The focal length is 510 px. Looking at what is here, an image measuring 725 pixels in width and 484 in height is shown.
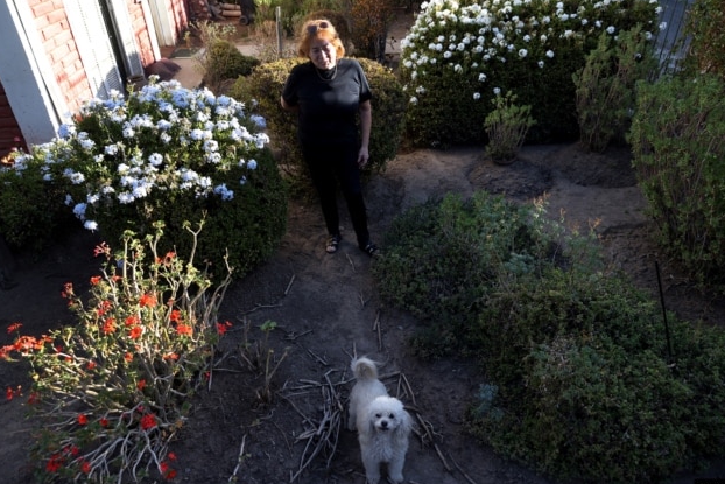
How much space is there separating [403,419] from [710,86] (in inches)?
135

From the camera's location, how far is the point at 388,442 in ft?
8.77

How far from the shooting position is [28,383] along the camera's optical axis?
3446 millimetres

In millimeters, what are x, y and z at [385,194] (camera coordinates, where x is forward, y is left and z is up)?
(5366, -242, 507)

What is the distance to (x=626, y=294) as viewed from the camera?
335cm

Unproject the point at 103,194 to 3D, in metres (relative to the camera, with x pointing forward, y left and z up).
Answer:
(3.45, 1.77, 0.33)

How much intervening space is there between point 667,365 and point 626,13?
4.71 meters

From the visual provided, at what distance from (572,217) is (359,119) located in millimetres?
2259

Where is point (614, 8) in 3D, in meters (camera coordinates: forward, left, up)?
(5.90, -2.95, 2.72)

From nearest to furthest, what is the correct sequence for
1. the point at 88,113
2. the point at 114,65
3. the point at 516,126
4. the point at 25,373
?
the point at 25,373, the point at 88,113, the point at 516,126, the point at 114,65

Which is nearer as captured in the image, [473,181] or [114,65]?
[473,181]

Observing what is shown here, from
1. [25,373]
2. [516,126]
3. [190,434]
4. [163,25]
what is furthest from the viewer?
[163,25]

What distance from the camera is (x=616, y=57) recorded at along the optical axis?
5.86m

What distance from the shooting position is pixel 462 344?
141 inches

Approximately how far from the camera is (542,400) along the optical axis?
2829 mm

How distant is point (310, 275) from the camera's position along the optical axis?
4.41 m

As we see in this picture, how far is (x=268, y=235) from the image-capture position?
13.5 feet

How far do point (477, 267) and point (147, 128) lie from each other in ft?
8.82

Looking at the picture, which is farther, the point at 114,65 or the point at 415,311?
the point at 114,65

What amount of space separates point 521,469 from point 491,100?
13.6ft

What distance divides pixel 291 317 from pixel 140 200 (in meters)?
1.40

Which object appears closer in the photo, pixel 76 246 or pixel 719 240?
pixel 719 240

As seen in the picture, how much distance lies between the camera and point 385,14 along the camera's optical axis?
860cm
